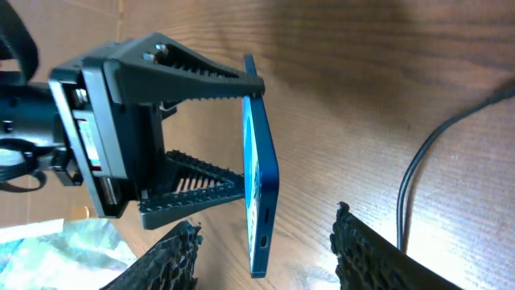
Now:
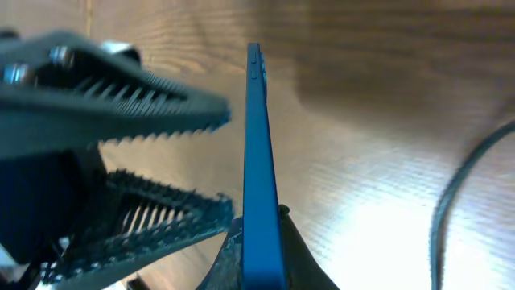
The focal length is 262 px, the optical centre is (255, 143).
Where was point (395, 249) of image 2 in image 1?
[373, 216]
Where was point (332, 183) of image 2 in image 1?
[327, 165]
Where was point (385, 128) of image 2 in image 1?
[369, 121]
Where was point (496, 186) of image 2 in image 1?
[446, 165]
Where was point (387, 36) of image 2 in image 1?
[374, 50]
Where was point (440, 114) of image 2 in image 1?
[410, 111]
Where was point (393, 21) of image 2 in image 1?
[379, 38]
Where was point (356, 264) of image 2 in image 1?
hidden
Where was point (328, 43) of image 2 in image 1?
[329, 52]
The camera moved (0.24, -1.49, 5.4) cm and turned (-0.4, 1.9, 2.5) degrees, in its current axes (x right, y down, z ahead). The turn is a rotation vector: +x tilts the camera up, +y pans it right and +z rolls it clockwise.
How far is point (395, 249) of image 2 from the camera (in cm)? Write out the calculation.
Same point in image 1: (373, 216)
Lens distortion: small
Without the rotation = (373, 216) rotated by (0.4, -1.9, -2.5) degrees = (365, 208)
Shift in y = 208 - 249 = -41 px
Pixels from centre = 208 - 143 = 65 px
Depth = (focal length · move down - pixels from centre · move ahead) / shift = (262 · (-1.49) - 65 · 5.4) / (-41) = (-390.38 - 351) / (-41) = -741.38 / (-41) = 18.1 cm
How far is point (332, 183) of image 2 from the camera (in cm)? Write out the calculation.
Same point in image 1: (327, 165)
Lens distortion: small
Without the rotation = (327, 165) rotated by (0.4, -1.9, -2.5) degrees = (319, 160)
Shift in y = 160 - 183 = -23 px
Pixels from centre = 160 - 143 = 17 px
Depth = (focal length · move down - pixels from centre · move ahead) / shift = (262 · (-1.49) - 17 · 5.4) / (-23) = (-390.38 - 91.8) / (-23) = -482.18 / (-23) = 21.0 cm
